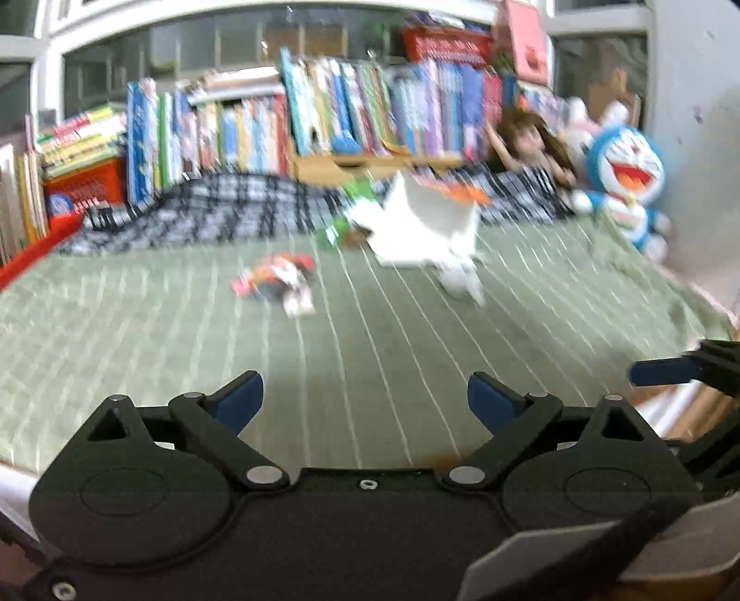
the surface at (313, 309) camera range = 321 mm
lens-to-surface at (207, 288) distance = 342 mm
range to the surface at (147, 278) = 343 mm
